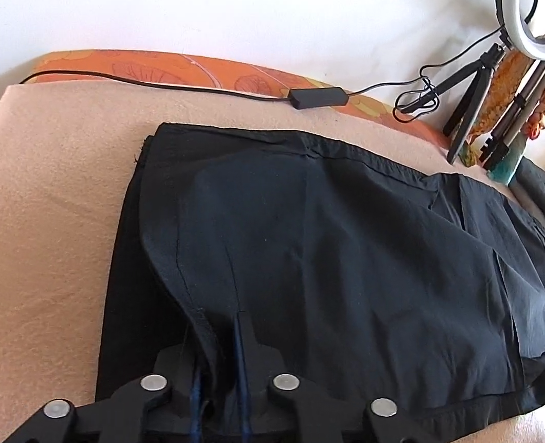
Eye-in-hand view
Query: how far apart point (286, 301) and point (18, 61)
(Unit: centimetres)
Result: Around 40.0 cm.
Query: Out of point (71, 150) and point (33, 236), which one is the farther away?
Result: Point (71, 150).
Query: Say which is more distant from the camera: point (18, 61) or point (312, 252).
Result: Point (18, 61).
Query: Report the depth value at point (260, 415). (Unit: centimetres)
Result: Around 6.8 cm.
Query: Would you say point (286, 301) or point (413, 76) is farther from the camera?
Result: Point (413, 76).
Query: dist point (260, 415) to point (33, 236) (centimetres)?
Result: Around 14.5 cm.
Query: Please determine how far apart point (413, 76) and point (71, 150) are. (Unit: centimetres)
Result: Around 46.9 cm.
